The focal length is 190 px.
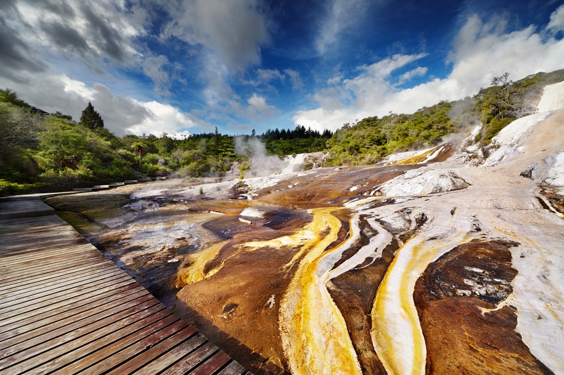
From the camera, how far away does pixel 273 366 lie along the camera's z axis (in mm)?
2357

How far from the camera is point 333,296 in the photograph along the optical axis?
3539 mm

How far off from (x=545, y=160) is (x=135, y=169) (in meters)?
47.0

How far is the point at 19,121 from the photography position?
13.2m

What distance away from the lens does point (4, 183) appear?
1344 centimetres

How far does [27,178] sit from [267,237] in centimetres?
2421

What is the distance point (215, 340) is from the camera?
2770 millimetres

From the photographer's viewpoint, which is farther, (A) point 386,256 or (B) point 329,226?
(B) point 329,226

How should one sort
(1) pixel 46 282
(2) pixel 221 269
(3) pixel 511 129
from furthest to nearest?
(3) pixel 511 129 > (2) pixel 221 269 > (1) pixel 46 282

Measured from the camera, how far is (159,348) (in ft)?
6.63

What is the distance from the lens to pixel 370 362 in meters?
2.36

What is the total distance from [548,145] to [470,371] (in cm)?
1526

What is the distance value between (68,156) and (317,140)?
2074 inches

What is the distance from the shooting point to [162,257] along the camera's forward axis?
5.38m

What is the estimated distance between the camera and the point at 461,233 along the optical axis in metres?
6.19

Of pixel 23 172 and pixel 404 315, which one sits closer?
pixel 404 315

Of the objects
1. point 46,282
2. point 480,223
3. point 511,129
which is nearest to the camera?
point 46,282

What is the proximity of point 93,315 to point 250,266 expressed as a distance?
9.30 ft

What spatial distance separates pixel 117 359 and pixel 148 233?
654 centimetres

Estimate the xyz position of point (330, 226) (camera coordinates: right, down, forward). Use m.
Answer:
(1.88, 1.55, 7.49)

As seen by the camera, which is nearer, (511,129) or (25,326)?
(25,326)

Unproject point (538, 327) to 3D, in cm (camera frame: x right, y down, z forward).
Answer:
(371, 203, 277)

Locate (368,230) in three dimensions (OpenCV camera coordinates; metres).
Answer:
(3.10, 1.56, 6.88)
